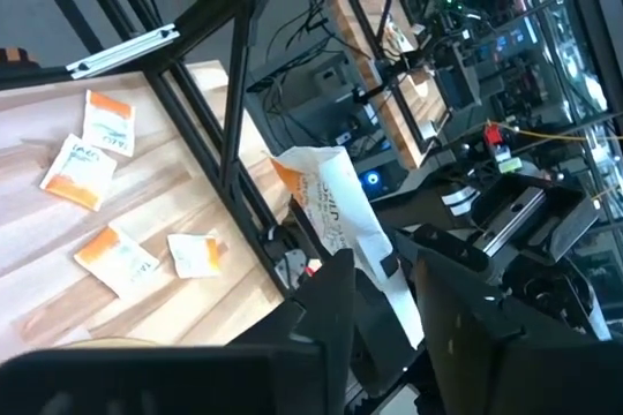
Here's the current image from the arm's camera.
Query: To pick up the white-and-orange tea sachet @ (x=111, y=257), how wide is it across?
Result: about 0.085 m
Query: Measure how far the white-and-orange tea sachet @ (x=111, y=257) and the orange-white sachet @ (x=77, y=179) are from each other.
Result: about 0.106 m
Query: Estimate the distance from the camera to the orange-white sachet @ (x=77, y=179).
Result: about 0.466 m
